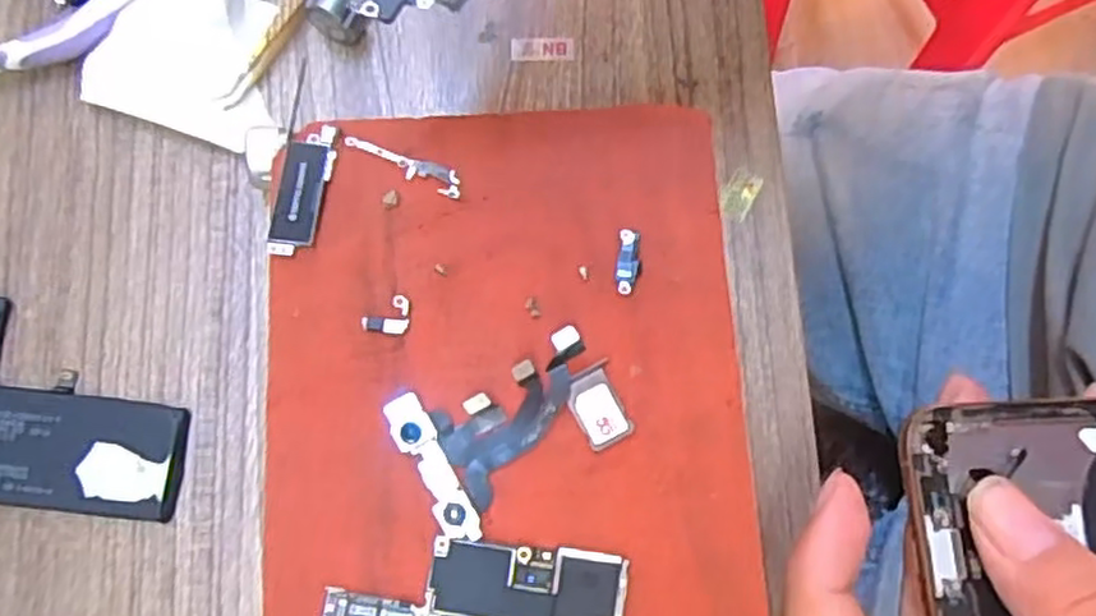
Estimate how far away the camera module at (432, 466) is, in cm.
20.1
